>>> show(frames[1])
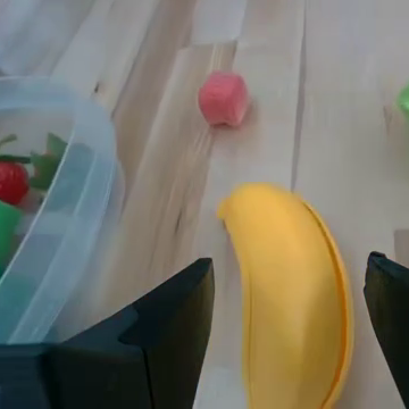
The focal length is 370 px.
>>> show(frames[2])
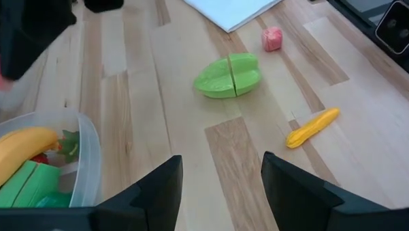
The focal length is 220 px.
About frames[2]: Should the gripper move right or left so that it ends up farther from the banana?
right
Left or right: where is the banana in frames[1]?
right
